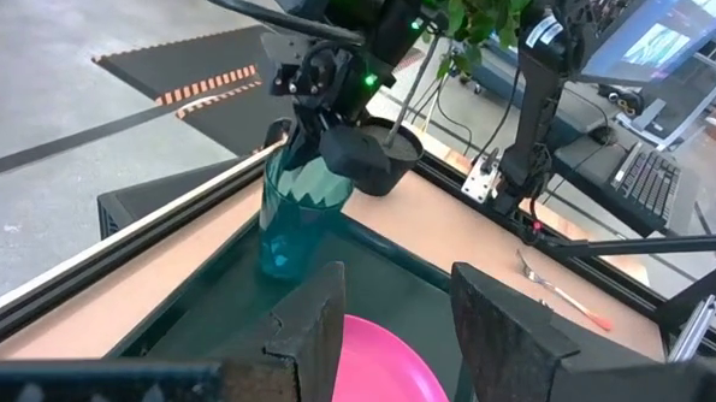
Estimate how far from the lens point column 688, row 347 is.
Approximately 2.1 feet
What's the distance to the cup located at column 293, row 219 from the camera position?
Approximately 1.4 feet
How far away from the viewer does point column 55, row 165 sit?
Approximately 5.6 feet
